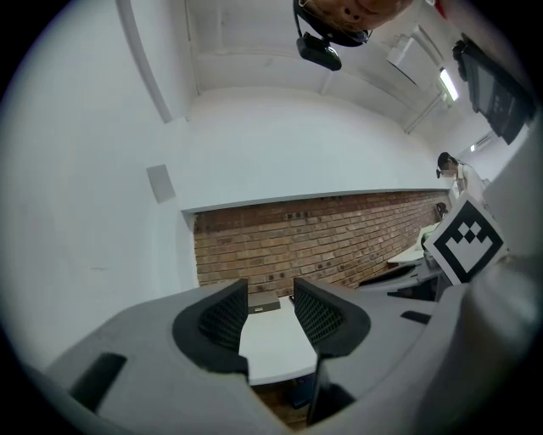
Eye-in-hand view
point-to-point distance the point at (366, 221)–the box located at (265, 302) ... 111.5 cm.
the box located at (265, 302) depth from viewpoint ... 62.4 cm.
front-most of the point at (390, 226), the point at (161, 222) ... The point at (161, 222).
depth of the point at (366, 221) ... 104.9 cm.
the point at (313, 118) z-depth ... 115.6 cm.
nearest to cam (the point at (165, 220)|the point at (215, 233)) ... The point at (165, 220).
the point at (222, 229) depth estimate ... 88.7 cm.
